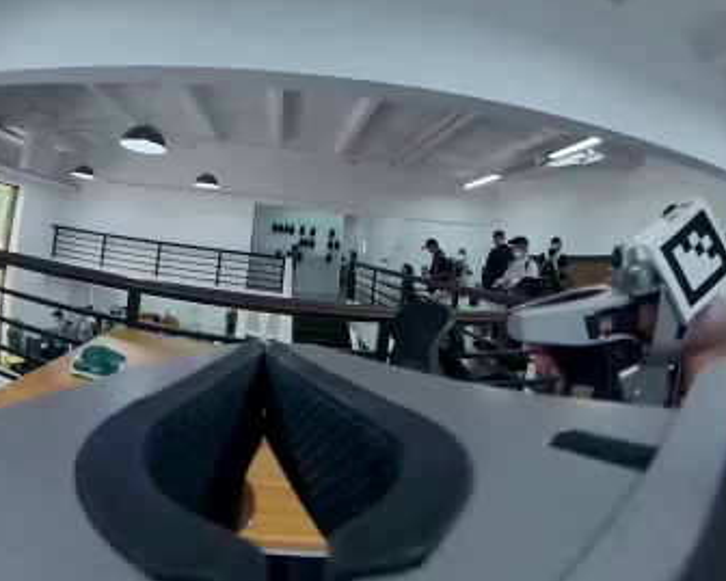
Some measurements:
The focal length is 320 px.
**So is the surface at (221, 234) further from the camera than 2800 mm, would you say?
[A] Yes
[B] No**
A

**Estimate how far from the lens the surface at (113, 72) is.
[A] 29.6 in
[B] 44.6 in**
B

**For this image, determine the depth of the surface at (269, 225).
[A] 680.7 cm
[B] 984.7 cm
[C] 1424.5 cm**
A

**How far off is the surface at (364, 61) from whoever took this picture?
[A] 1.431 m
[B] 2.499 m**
A

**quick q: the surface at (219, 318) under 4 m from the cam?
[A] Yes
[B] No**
B

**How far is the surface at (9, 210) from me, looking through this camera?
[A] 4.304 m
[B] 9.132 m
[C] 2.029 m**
A

